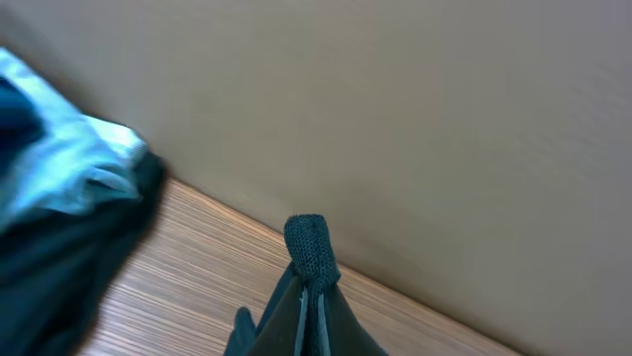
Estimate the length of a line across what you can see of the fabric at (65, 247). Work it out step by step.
True size ≈ 6.8 cm
Endpoints: (26, 223), (113, 276)
Size in pixels = √((113 − 26)² + (276 − 223)²) = 102 px
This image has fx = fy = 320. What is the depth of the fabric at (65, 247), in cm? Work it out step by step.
Distance = focal length × true size ÷ size in pixels = 320 × 6.8 ÷ 102 = 21.3 cm
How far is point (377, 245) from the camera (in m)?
0.297
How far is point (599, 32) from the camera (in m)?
0.138
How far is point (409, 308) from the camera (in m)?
0.348
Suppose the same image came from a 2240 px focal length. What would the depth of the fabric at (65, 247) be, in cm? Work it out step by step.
Distance = focal length × true size ÷ size in pixels = 2240 × 6.8 ÷ 102 = 149.3 cm
